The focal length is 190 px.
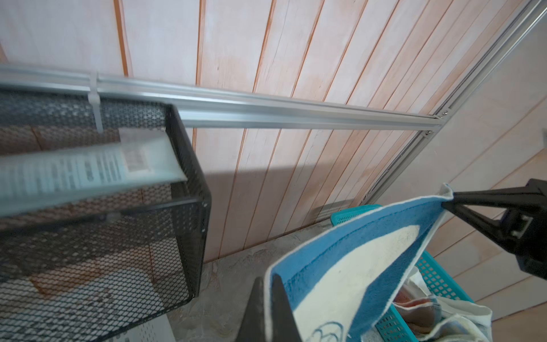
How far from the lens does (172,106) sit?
0.540 ft

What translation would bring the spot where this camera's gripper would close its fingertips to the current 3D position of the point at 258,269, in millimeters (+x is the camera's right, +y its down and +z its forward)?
(-24, 167, 383)

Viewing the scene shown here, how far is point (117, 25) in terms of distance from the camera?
15.6 cm

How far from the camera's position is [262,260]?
19.56 inches

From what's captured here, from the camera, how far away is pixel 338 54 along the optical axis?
28.8cm

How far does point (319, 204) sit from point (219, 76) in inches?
18.98

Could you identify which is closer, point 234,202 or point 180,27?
point 180,27

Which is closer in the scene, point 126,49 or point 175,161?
point 175,161

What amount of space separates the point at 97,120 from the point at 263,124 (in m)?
0.176

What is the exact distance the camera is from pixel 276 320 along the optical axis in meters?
0.066

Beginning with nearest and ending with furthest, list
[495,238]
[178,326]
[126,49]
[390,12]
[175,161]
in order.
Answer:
[175,161], [126,49], [495,238], [390,12], [178,326]

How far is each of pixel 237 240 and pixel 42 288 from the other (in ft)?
1.054

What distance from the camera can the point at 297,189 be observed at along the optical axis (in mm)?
479

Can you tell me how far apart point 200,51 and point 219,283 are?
41.8cm

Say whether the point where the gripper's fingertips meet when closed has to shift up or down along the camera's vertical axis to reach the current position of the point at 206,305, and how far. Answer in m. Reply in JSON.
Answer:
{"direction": "down", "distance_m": 0.198}

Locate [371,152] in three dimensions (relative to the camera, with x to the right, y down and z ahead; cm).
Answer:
(30.3, -6.3, 56.4)

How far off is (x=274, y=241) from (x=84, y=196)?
19.42 inches

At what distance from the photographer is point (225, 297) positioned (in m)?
0.413

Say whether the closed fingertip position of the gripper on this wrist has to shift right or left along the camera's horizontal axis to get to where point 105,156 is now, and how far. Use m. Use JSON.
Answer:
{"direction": "left", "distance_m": 0.101}

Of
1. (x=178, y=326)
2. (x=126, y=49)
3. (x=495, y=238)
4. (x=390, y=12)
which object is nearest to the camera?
(x=126, y=49)

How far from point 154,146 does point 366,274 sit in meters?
0.242

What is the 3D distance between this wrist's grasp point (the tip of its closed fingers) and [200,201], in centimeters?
5.2

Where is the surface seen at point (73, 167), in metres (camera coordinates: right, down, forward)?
(-0.111, -0.005, 0.109)

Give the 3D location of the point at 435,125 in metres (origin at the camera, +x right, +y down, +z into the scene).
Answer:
(0.482, -0.135, 0.552)

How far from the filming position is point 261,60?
23.5 centimetres

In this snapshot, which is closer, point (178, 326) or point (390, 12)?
point (390, 12)

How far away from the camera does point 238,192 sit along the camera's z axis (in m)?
0.373
